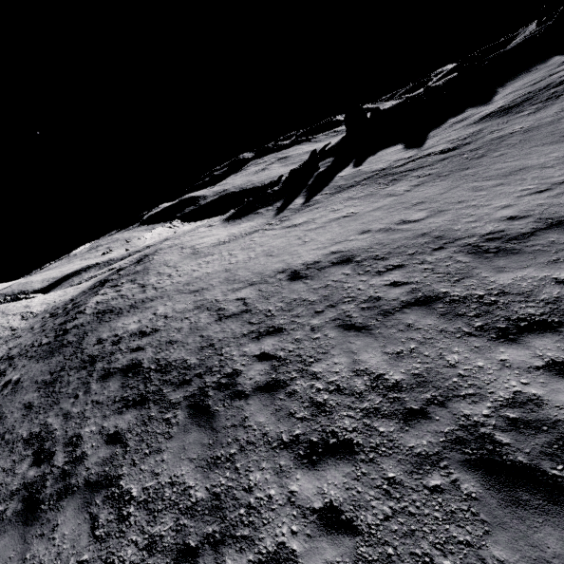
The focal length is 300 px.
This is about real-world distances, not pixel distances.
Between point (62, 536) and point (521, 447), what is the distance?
7.89 metres

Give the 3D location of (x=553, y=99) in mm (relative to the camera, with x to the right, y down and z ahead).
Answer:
(16427, -11056, 18526)

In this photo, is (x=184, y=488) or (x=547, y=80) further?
(x=547, y=80)

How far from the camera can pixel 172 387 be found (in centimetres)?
819

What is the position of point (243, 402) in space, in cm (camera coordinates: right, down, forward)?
(-86, 268, 671)

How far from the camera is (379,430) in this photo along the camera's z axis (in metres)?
4.95

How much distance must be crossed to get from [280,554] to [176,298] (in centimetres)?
1203

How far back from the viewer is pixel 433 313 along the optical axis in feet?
22.1

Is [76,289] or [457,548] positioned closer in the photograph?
[457,548]

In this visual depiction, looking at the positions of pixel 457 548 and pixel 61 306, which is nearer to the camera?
pixel 457 548

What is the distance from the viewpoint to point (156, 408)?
7.70m

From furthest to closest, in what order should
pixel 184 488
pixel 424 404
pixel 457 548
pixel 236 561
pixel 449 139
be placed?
pixel 449 139 → pixel 184 488 → pixel 424 404 → pixel 236 561 → pixel 457 548

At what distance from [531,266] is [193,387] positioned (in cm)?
856

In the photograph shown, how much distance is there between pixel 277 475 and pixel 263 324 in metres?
4.75

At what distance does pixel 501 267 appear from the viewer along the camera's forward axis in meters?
7.17

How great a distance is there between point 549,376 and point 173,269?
62.4 ft

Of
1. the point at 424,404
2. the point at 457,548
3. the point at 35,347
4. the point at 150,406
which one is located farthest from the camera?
the point at 35,347

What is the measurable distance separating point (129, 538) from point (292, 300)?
6.78 meters

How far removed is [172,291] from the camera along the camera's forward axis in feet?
51.3

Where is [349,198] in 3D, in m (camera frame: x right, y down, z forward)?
(4.39, -5.35, 19.75)

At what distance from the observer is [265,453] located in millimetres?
5413

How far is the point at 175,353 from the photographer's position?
31.9 feet

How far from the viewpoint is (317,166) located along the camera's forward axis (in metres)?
34.4
